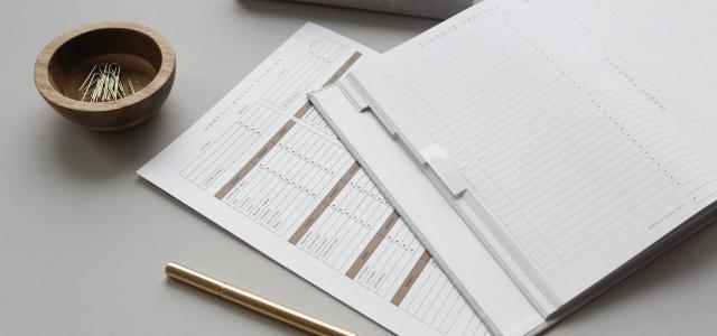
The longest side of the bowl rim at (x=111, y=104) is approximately 11 cm.
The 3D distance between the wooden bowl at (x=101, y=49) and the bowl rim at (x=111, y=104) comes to 8 cm.
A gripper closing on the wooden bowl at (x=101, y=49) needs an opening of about 11 cm.
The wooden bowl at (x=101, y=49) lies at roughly 82 cm from the camera.
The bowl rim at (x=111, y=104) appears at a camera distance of 76 cm.
